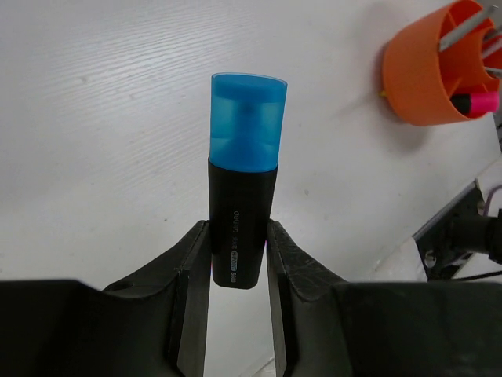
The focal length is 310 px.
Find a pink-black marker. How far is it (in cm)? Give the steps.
Position in the image: (474, 104)
Edges: (475, 93), (476, 114)
Apparent size = √((476 - 475)² + (114 - 93)²) = 21 px
True size ≈ 2.7 cm
Depth = focal length · true size / apparent size = 310 · 2.7 / 21 = 39.9 cm
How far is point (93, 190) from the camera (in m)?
0.28
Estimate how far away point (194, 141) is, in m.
0.32
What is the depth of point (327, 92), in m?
0.40
